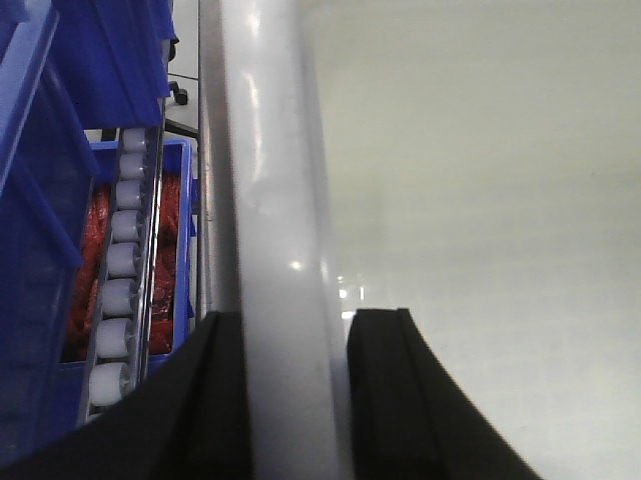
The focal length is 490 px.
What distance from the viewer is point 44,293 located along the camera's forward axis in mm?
374

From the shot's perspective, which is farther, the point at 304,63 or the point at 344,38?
the point at 344,38

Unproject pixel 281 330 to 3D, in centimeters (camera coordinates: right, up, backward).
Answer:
(-0.5, -2.0, -8.6)

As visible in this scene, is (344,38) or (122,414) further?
(344,38)

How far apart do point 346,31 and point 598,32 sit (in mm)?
106

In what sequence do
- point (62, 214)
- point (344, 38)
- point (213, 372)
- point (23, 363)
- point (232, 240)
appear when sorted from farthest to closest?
point (62, 214) > point (23, 363) > point (232, 240) > point (344, 38) > point (213, 372)

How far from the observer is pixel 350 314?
297mm

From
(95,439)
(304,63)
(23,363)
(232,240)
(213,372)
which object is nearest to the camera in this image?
(95,439)

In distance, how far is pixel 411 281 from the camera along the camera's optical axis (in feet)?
0.994

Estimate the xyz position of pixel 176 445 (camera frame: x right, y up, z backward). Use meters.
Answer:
(-0.019, -0.032, -0.070)

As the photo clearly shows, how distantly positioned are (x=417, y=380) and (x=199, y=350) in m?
0.040

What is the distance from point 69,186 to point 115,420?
0.380 metres

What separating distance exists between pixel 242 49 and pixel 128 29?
344 millimetres

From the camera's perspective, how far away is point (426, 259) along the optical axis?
30.8 centimetres

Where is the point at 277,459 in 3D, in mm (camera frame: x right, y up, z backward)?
(-5, -38, -79)

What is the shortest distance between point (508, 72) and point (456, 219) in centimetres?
11.4

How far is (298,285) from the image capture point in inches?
3.51

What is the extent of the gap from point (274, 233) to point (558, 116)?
0.734 feet

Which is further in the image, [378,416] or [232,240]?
[232,240]

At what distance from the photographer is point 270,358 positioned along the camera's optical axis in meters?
0.085

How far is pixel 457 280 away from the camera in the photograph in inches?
12.01

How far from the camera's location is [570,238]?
31.4 centimetres

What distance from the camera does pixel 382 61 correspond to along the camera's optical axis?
0.214 meters
